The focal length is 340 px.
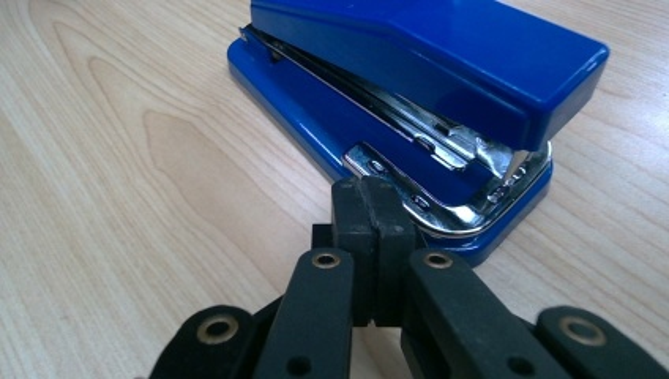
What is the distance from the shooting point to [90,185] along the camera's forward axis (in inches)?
5.32

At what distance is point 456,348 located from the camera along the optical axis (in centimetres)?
5.2

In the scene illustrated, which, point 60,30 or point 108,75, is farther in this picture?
point 60,30

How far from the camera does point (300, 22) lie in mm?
102

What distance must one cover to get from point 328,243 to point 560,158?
90 mm

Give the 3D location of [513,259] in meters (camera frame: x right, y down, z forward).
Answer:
(0.054, 0.021, 0.103)

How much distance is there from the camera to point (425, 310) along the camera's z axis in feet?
0.207

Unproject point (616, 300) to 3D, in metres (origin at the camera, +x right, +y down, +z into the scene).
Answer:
(0.078, 0.031, 0.094)

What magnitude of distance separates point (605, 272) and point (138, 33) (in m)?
0.230

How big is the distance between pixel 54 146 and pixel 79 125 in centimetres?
1.3

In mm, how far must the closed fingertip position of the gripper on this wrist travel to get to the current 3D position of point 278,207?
30

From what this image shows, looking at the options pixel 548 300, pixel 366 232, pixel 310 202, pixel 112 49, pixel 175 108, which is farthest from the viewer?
pixel 112 49

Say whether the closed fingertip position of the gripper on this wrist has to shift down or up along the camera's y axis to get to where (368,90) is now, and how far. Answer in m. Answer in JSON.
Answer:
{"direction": "up", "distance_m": 0.041}

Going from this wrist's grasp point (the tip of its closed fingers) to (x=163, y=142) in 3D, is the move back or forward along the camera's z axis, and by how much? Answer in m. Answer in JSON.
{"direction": "forward", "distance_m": 0.030}

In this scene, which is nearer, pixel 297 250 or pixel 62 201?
pixel 297 250

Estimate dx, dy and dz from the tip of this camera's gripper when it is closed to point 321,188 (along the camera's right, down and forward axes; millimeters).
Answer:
(-13, -7, 11)

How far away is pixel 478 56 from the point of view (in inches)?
2.73

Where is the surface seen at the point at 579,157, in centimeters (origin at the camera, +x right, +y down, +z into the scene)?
(8.5, -1.1, 11.8)

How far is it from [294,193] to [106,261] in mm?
69

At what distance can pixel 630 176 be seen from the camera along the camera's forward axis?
4.43 inches

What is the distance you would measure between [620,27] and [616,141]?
0.065 metres

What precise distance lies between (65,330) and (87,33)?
0.533ft

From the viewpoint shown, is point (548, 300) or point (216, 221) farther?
point (216, 221)

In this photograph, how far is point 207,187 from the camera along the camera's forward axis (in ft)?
0.423

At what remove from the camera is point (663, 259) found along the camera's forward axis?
9.8cm

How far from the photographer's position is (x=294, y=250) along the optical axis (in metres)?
0.112

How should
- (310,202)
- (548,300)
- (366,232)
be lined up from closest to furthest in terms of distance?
1. (366,232)
2. (548,300)
3. (310,202)
